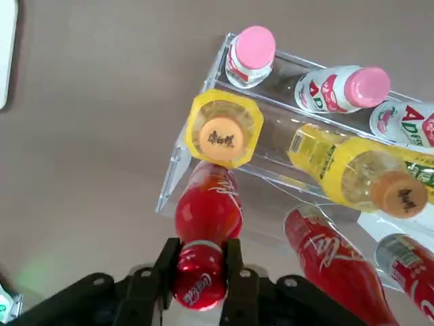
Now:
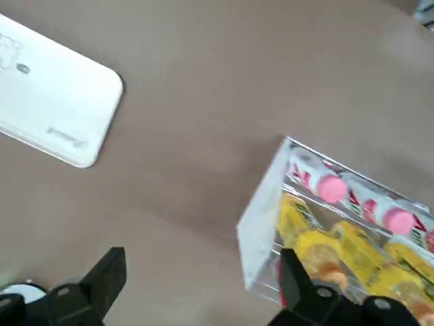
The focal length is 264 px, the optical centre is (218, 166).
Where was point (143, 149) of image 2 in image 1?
[60, 81]
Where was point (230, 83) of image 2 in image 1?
out of view
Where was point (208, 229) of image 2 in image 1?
[154, 171]
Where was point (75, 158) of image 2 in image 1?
out of view
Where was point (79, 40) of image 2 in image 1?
out of view
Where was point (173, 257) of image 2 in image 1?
[121, 212]
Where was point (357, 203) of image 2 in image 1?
[317, 91]
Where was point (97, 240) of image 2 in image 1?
[32, 200]
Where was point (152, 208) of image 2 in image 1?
[85, 153]
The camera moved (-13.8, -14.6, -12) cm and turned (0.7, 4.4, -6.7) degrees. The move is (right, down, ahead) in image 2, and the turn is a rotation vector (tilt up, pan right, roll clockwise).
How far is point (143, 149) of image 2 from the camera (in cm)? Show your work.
Match in image 1: (60, 81)
Lens distortion: small
Without the rotation = (60, 81) rotated by (-0.7, -4.4, 6.7) degrees = (44, 61)
Shift in x = 44 − 143 = -99 px
Pixels from centre = 44 − 218 = -174 px
Depth = (focal length × move right − pixels from centre × move ahead) / shift = (264 × (-13.8) − (-174) × (-12)) / (-99) = (-3643.2 − 2088) / (-99) = -5731.2 / (-99) = 57.9 cm
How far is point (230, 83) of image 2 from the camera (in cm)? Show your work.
Match in image 1: out of view, so can't triangulate
Depth by eye ≈ 53.9 cm
